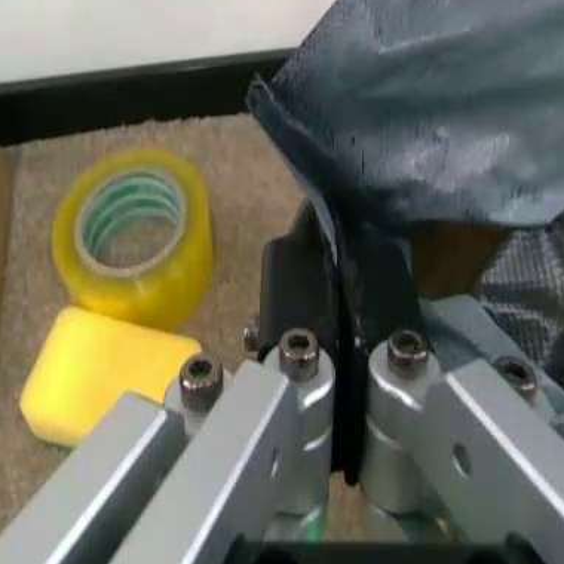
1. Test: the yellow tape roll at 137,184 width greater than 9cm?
yep
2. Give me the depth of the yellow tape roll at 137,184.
approx. 407mm
